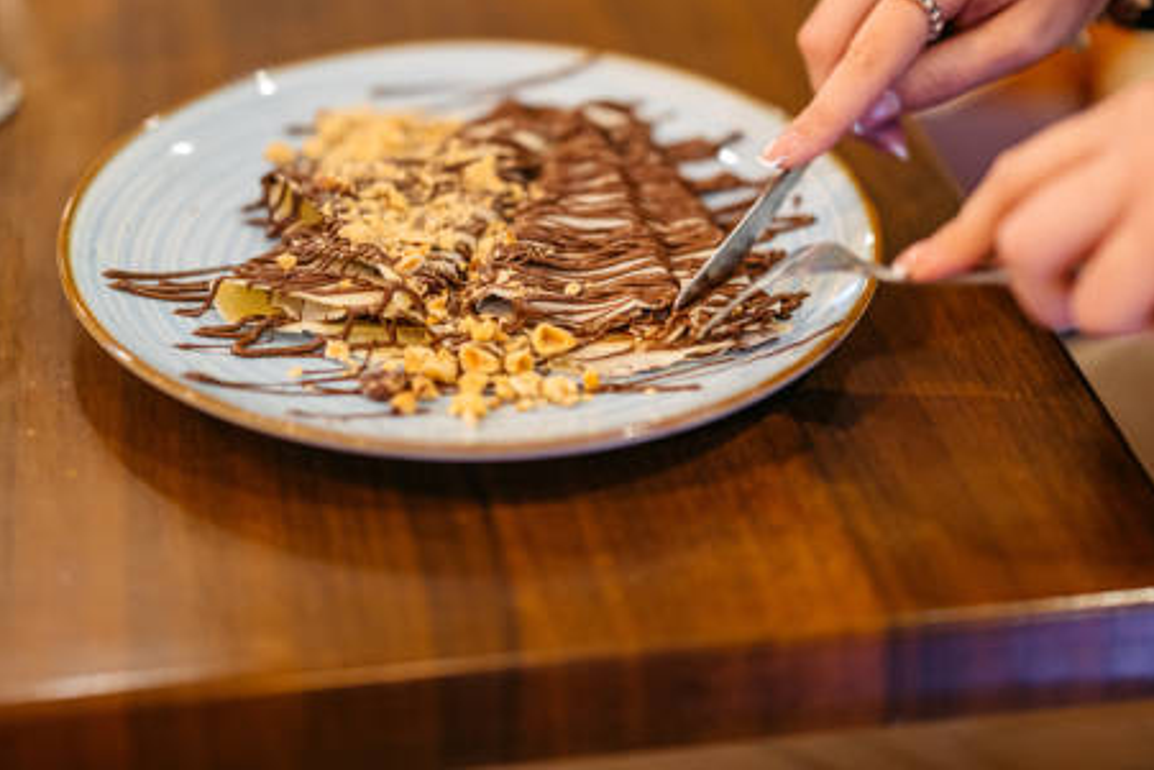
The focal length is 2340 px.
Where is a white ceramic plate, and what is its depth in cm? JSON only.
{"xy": [221, 172], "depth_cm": 77.2}
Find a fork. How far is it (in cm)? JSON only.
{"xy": [840, 264], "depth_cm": 70.5}
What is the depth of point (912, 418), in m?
0.69
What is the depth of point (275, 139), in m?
0.79
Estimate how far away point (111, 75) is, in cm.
85.8
